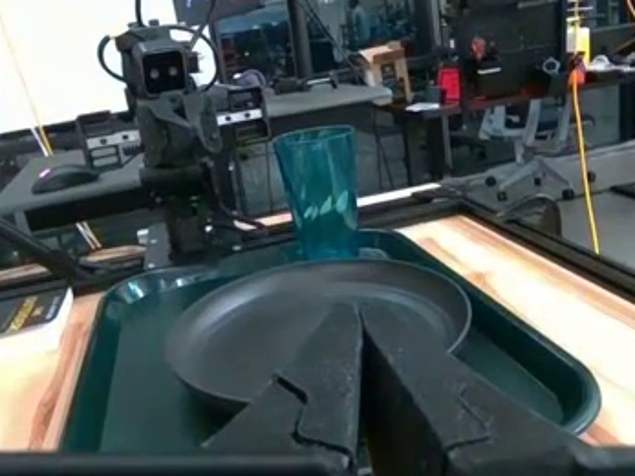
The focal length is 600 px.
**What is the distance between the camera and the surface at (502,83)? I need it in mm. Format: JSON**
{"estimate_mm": 2497}

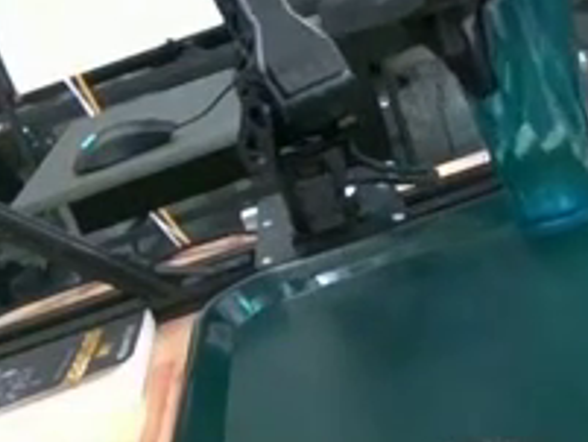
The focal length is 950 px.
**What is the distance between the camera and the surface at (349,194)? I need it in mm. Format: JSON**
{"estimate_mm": 753}

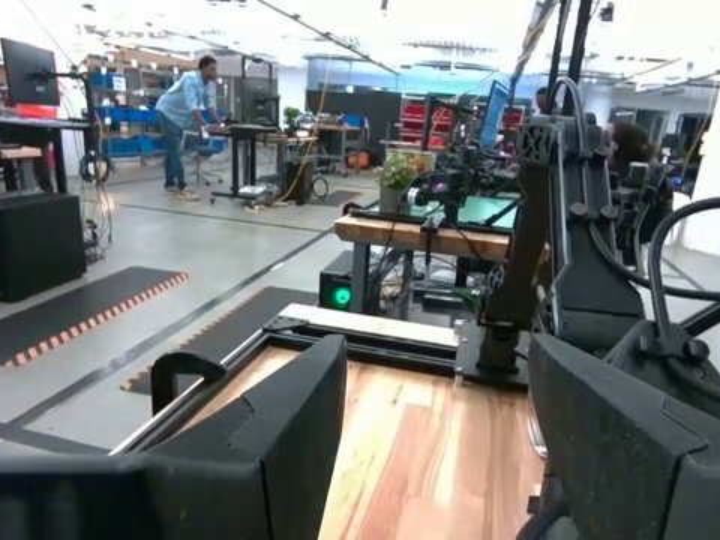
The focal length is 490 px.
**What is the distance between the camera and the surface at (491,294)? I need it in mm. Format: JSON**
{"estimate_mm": 668}

